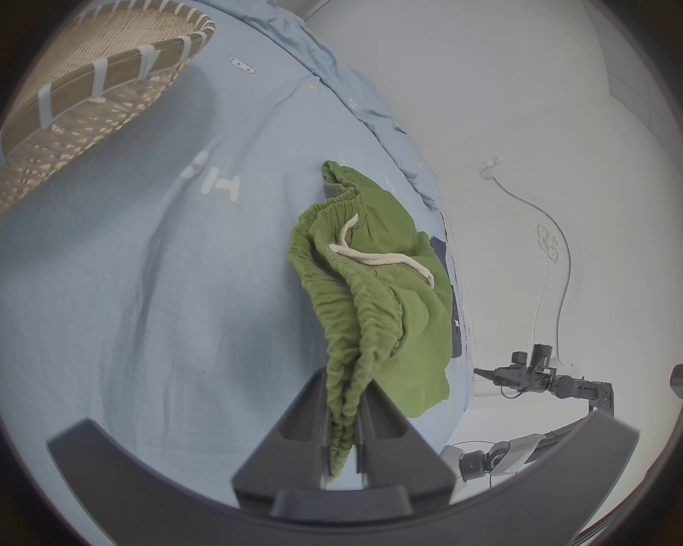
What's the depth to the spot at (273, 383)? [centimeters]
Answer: The distance between the lens and the spot at (273, 383) is 12cm.
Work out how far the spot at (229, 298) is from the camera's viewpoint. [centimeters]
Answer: From the viewpoint of this photo, the spot at (229, 298) is 11cm away.
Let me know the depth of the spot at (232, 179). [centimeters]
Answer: The camera sees the spot at (232, 179) at a depth of 13cm.
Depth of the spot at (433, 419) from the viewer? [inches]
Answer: The z-distance from the camera to the spot at (433, 419) is 12in.
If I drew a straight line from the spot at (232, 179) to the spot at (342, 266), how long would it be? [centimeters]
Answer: Going straight from the spot at (232, 179) to the spot at (342, 266) covers 12cm.
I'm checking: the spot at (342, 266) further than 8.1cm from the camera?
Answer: Yes
